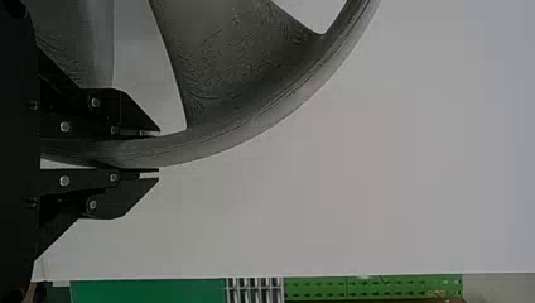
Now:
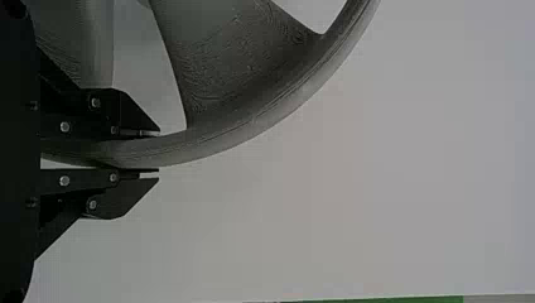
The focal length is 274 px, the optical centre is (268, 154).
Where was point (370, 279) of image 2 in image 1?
[364, 257]
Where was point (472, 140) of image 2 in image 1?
[464, 128]
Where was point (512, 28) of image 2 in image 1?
[506, 20]
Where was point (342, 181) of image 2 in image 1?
[339, 166]
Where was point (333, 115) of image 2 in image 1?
[332, 104]
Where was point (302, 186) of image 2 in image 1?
[301, 170]
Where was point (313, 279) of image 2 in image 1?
[311, 257]
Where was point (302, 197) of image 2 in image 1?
[301, 181]
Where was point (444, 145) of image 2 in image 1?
[437, 133]
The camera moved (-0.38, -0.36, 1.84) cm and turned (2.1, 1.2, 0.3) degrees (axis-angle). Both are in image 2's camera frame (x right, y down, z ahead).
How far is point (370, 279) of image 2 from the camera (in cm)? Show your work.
Match in image 1: (364, 257)
Lens distortion: small
Corrected for the turn = (364, 257) rotated by (-2.1, -1.2, -0.3) degrees = (360, 267)
Disparity in y = 267 - 279 = -12 px
Pixels from centre = 267 - 154 = 113 px
Depth = (focal length * move down - pixels from centre * move ahead) / disparity = (274 * (-0.36) - 113 * 1.84) / (-12) = (-98.64 - 207.92) / (-12) = -306.56 / (-12) = 25.5 cm
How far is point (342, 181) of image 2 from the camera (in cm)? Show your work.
Match in image 1: (339, 166)
Lens distortion: small
Corrected for the turn = (339, 166) rotated by (-2.1, -1.2, -0.3) degrees = (333, 176)
Disparity in x = 333 - 342 = -9 px, too small to triangulate
Depth by eye: about 25.8 cm
